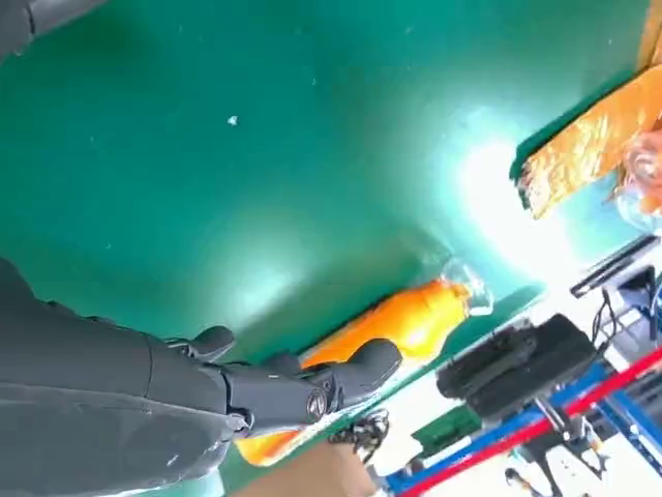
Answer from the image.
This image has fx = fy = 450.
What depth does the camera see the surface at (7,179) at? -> approximately 181 millimetres
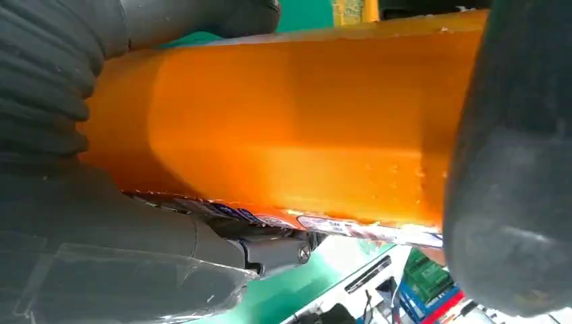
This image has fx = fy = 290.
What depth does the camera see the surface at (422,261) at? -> approximately 2560 millimetres
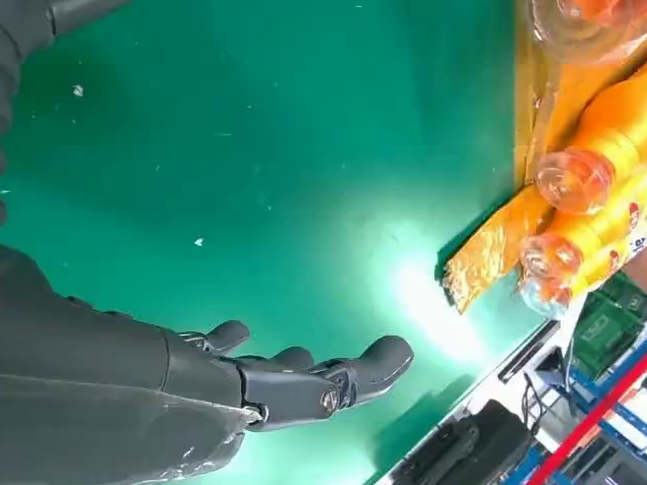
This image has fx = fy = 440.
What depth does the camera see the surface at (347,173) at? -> approximately 279 millimetres
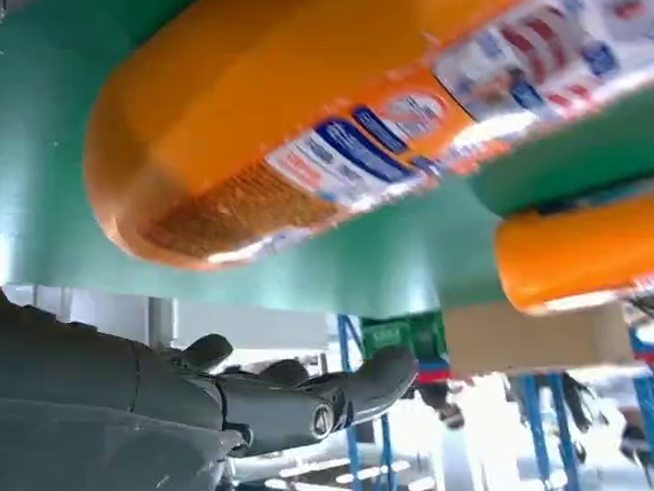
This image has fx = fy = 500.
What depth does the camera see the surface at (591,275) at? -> approximately 336 millimetres
